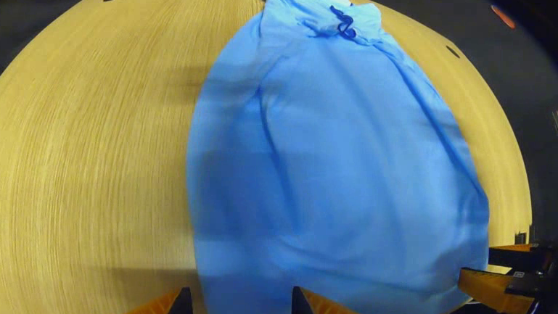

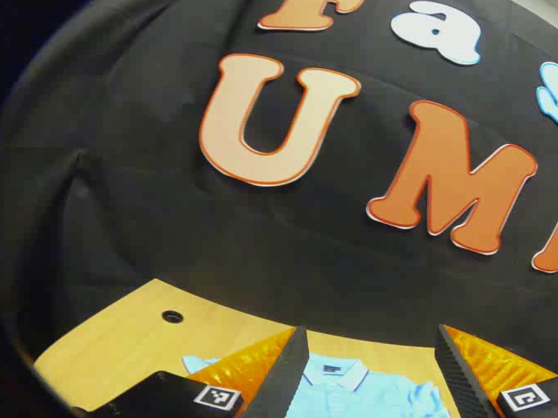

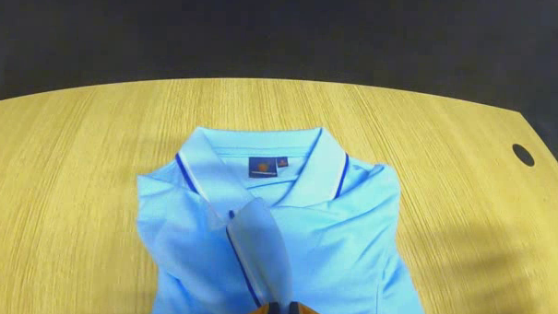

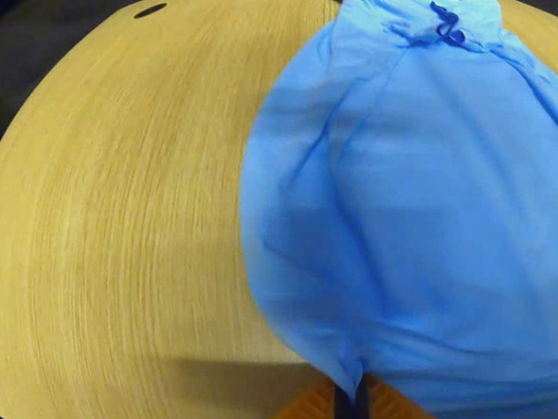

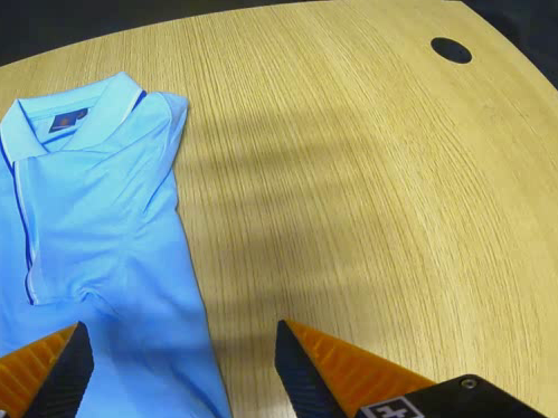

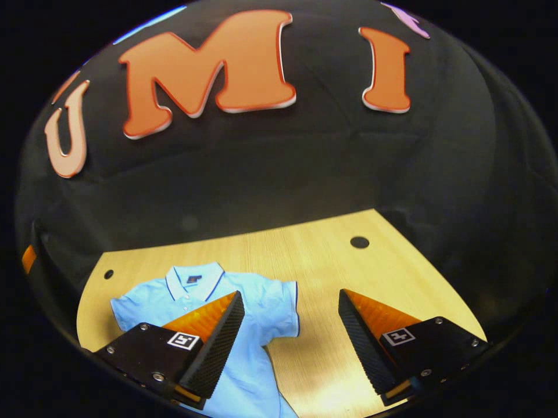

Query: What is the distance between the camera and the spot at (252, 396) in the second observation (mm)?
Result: 77
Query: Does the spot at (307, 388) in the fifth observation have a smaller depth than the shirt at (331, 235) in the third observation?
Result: Yes.
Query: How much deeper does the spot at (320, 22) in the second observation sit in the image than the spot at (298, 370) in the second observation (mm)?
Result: 371
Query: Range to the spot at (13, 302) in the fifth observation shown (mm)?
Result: 207
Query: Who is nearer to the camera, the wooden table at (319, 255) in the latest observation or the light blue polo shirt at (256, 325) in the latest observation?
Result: light blue polo shirt
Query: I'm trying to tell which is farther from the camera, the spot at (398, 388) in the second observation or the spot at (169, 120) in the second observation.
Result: spot at (169, 120) in the second observation
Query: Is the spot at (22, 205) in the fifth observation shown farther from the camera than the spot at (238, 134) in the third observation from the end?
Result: Yes.
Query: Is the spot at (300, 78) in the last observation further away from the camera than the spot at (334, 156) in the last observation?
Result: No.
